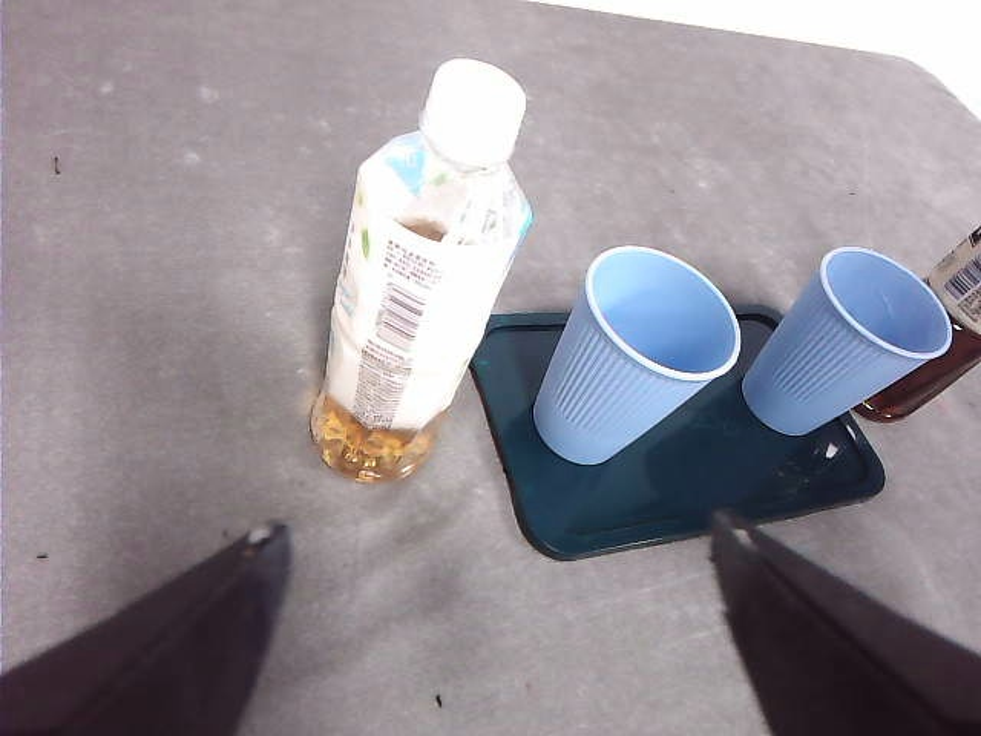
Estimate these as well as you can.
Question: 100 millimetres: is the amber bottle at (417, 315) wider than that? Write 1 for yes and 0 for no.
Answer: 0

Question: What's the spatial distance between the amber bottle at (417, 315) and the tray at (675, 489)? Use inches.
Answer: It comes to 8.7 inches.

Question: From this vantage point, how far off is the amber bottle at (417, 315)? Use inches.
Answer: I'd estimate 10.0 inches.

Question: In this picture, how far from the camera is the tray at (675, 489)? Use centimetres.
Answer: 40.7 centimetres.

